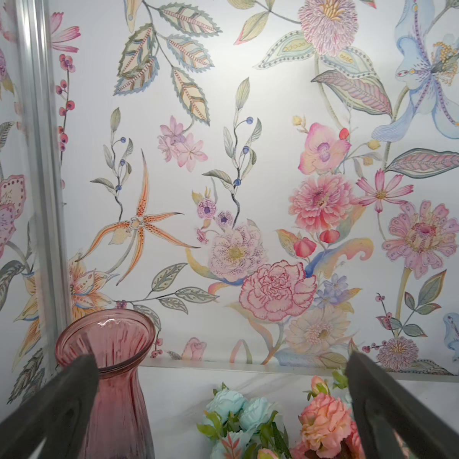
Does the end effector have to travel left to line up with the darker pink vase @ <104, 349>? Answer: Yes
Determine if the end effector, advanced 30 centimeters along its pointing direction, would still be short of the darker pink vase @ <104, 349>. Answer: No
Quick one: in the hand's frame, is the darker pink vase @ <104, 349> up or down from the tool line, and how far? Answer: Down: 17.6 centimeters
